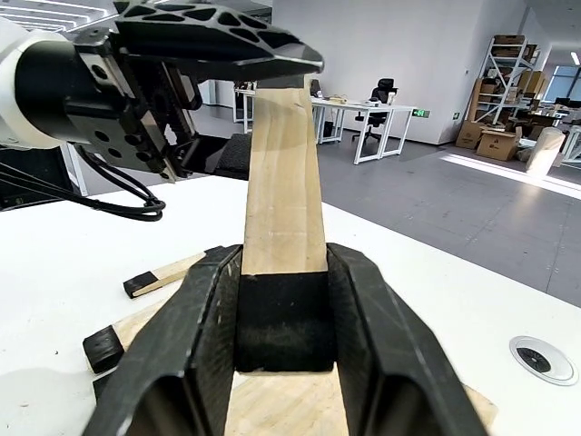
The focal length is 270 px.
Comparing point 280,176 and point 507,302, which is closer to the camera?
point 280,176

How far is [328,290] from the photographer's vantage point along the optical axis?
3.50 inches

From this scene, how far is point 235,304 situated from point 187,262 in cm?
29.1

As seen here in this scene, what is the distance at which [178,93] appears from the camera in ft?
0.530

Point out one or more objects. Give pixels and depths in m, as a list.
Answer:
- leg [280, 192]: 0.116 m

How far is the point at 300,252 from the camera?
0.098m

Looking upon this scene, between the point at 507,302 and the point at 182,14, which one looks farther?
the point at 507,302

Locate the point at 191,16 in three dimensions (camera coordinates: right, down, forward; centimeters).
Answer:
(-4.1, -9.3, 11.7)

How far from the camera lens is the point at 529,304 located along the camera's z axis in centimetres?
34.3

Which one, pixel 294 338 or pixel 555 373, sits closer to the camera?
pixel 294 338

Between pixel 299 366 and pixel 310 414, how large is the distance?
0.139 metres

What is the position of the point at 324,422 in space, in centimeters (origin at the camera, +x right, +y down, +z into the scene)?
(2.5, 12.4, 18.5)

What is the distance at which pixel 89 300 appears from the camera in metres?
0.305

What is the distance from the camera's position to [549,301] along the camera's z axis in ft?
1.155

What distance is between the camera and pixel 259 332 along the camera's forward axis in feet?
0.268

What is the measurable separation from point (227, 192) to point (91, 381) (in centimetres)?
44.6

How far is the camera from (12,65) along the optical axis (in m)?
0.135
